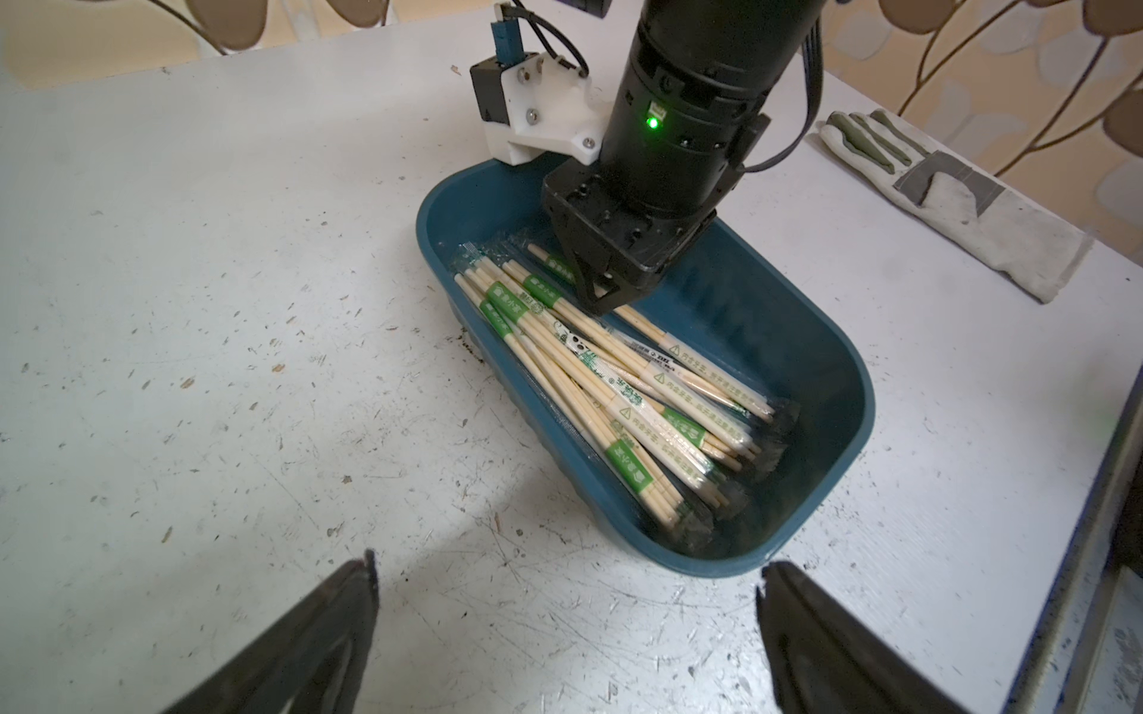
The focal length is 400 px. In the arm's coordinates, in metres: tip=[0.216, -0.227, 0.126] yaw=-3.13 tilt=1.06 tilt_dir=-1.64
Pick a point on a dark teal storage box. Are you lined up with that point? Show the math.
Dark teal storage box: pixel (724, 301)
Where the gripper would land if lowered vertically: (538, 610)
Offset right in the picture ≈ 0.118 m
Offset up in the picture ≈ 0.170 m
Picture right, in the arm's axes = (cos(yaw), sin(yaw)) = (cos(-3.13), sin(-3.13)) = (-1.000, -0.012)
Picture up, in the arm's axes = (-sin(yaw), cos(yaw)) = (0.012, -1.000)
Move = offset right × picture right + offset up × picture up = 0.118 × (-1.000, -0.012) + 0.170 × (0.012, -1.000) = (-0.116, -0.171) m
New position = tip + move = (0.216, -0.227) + (-0.116, -0.171) = (0.100, -0.398) m
Distance to move = √((-0.116)² + (-0.171)²) = 0.207 m
Lined up (within 0.02 m)? 0.207 ≥ 0.02, so no
